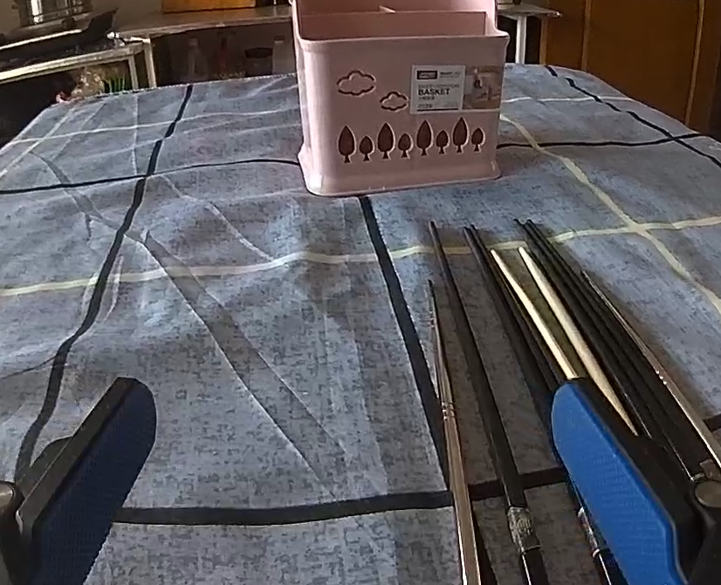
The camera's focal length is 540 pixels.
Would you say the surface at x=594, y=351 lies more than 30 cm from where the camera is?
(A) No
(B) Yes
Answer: (A)
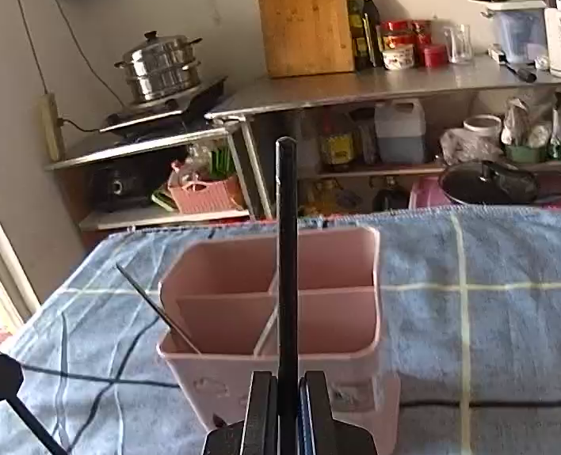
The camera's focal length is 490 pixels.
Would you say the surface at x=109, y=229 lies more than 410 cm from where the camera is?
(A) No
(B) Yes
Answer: (A)
